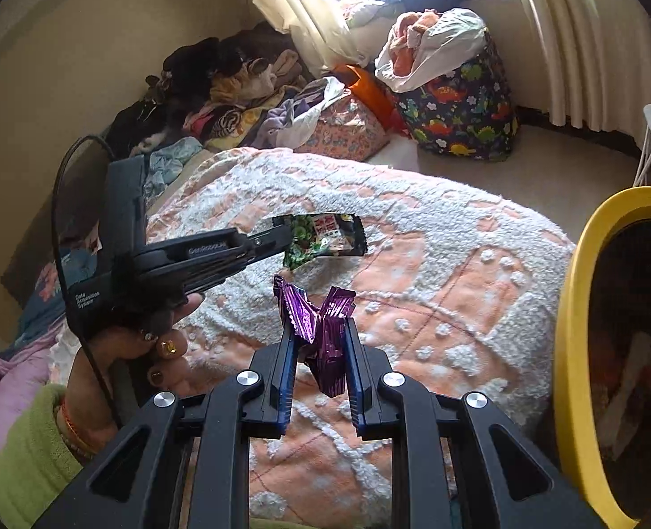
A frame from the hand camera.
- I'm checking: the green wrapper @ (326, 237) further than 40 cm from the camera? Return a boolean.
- false
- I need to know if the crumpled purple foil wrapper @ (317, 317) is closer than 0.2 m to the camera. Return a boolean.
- true
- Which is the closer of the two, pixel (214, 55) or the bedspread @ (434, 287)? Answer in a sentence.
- For pixel (214, 55) versus the bedspread @ (434, 287), closer to the camera is the bedspread @ (434, 287).
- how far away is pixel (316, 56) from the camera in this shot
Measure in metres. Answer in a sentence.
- The depth of pixel (316, 56) is 1.324 m.
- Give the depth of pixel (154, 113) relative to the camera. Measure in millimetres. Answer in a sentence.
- Measured from the camera, pixel (154, 113) is 1257 mm away.
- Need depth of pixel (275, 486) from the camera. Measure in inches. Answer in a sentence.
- Seen from the camera, pixel (275, 486) lies at a depth of 5.2 in.
